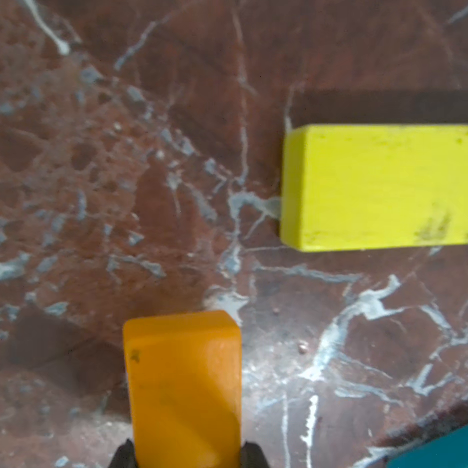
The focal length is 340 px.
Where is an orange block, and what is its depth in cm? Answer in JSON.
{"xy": [183, 351], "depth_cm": 8.1}
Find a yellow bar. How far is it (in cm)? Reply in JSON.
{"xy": [379, 187], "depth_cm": 8.4}
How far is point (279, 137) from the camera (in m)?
0.09
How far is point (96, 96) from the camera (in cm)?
8.4
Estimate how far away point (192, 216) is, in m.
0.09
